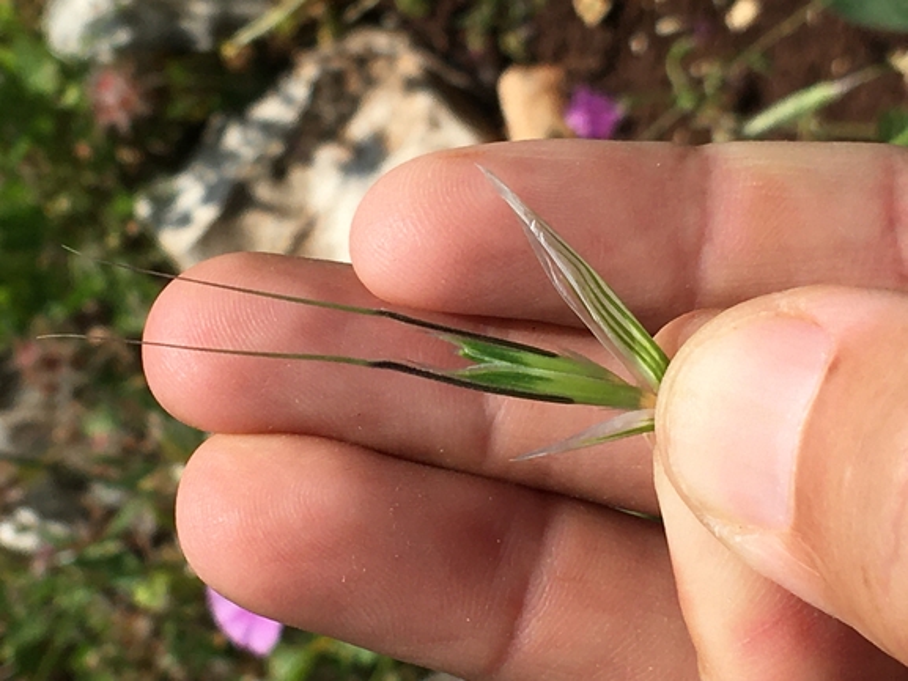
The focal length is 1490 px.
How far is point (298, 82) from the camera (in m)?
0.516
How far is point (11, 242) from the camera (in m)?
0.463
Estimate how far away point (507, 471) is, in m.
0.357
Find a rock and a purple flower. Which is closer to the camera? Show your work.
Rock: pixel (310, 153), depth ≈ 51.1 cm
Purple flower: pixel (243, 625), depth ≈ 42.0 cm
Compare the depths: 42.0 < 51.1
Closer: purple flower
